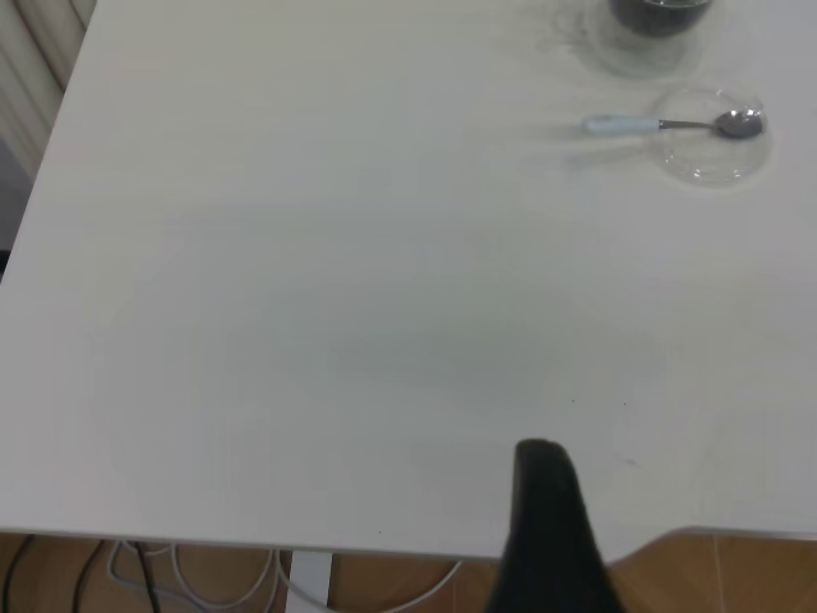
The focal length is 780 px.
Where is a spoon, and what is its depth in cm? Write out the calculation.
Location: (735, 124)
Edges: (586, 131), (762, 123)
Size in the image = √((762 − 586)² + (131 − 123)²) = 176 px
Physical size ≈ 12.5 cm
Depth = focal length × physical size / size in the image = 780 × 12.5 / 176 = 55.4 cm
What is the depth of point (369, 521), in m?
0.454
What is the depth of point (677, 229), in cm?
53.4
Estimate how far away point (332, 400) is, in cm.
48.6
